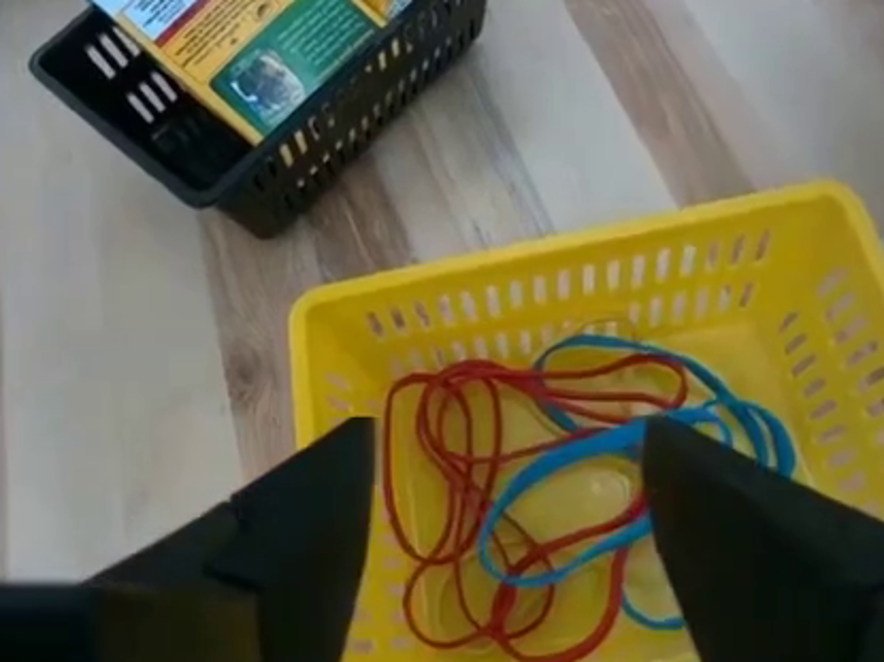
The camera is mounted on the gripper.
### Would a straight-line move of 20 centimeters from the gripper's fingertips be too short to reach the yellow bin at 614,452? Yes or no?
No.

### Estimate from the photo: is the yellow-and-green packets at 263,5 within 47 centimeters of the gripper's fingertips in a straight line? Yes or no?
Yes.

